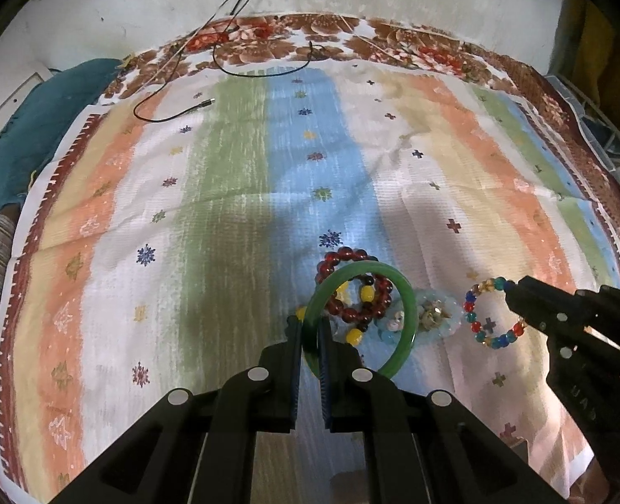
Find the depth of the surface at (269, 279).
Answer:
8.8 in
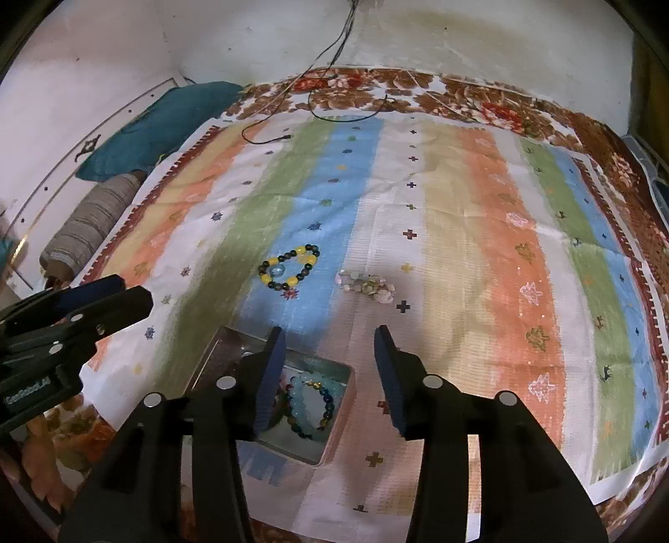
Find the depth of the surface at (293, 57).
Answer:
29.3 in
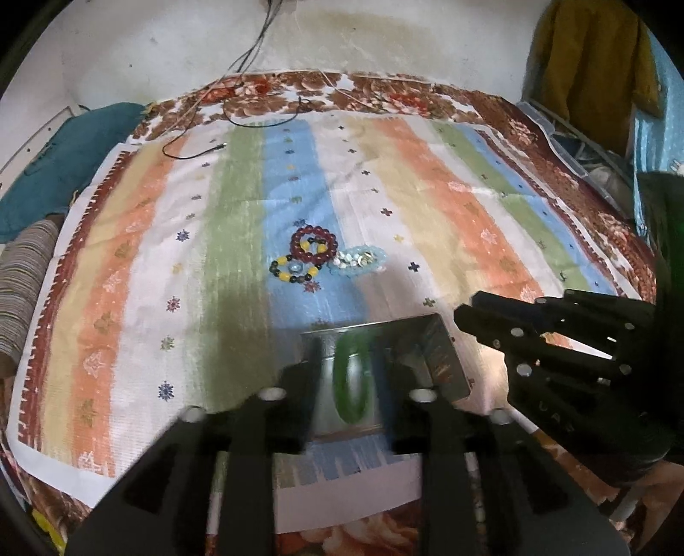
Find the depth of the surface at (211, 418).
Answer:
2.8 in
